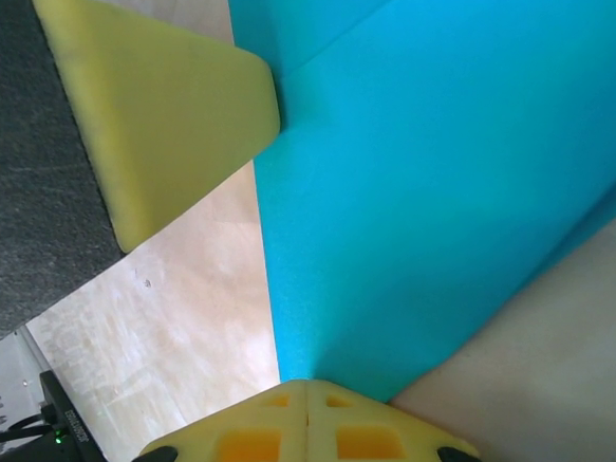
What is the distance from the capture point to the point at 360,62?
6.8 centimetres

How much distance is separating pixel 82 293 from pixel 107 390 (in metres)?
0.060

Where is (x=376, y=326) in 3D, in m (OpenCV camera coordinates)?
(0.013, 0.018, 0.076)

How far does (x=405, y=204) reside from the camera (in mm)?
67

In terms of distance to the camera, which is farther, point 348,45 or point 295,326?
point 295,326

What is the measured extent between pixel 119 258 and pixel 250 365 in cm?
6.8

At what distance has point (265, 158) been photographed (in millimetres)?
89

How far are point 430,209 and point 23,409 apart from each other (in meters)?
0.649

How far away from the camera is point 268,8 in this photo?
0.261 feet

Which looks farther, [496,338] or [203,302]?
[203,302]

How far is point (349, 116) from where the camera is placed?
7.1 centimetres

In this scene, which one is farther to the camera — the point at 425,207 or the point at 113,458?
the point at 113,458

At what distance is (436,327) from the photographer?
0.067 metres

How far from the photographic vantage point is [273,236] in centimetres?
9.3

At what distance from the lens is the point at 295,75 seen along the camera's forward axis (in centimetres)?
7.8

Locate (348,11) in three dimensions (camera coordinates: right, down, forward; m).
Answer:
(0.006, -0.035, 0.067)

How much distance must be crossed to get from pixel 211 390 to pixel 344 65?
0.361ft

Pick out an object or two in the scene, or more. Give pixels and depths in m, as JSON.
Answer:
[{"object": "paper", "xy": [434, 188], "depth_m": 0.063}]
